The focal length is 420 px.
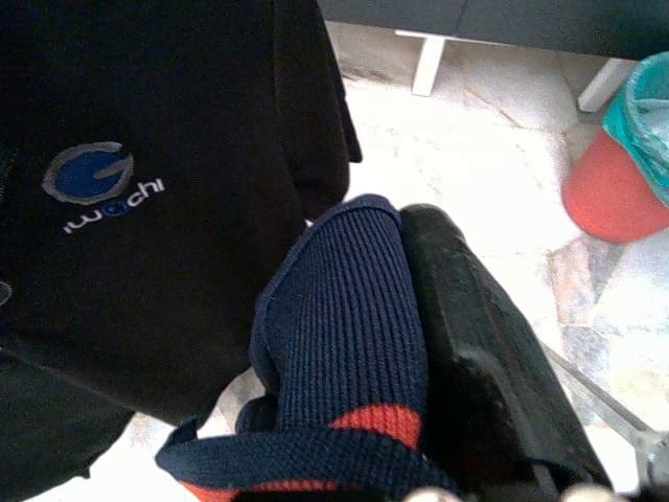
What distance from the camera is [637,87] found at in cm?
65.6

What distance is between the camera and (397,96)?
0.959 metres

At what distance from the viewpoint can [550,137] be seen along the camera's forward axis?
36.59 inches

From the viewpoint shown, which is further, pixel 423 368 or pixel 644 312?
pixel 644 312

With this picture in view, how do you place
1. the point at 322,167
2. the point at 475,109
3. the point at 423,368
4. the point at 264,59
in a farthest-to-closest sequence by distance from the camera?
the point at 475,109
the point at 322,167
the point at 264,59
the point at 423,368

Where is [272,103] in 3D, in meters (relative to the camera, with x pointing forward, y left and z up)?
(0.267, 0.040, 0.091)

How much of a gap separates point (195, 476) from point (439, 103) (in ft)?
3.265

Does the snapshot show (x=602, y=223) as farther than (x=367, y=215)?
Yes

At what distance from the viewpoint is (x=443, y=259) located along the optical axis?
2.75 inches

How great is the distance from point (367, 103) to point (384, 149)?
130 millimetres

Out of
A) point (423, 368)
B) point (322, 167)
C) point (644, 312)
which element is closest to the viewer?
point (423, 368)

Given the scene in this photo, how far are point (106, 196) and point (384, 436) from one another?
239 millimetres

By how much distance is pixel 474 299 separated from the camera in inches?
2.54

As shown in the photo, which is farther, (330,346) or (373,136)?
(373,136)

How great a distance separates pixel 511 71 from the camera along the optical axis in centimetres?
100.5

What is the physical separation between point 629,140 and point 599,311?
0.319 meters

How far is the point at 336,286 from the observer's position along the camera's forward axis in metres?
0.066

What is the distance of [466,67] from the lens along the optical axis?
1.006 m

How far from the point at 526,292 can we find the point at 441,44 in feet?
1.691

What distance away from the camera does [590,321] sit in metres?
0.766

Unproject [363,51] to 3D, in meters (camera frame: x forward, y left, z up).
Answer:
(1.015, -0.067, 0.471)

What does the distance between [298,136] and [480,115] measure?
2.449 ft

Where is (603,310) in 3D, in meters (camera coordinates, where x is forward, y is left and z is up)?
(0.777, -0.494, -0.114)
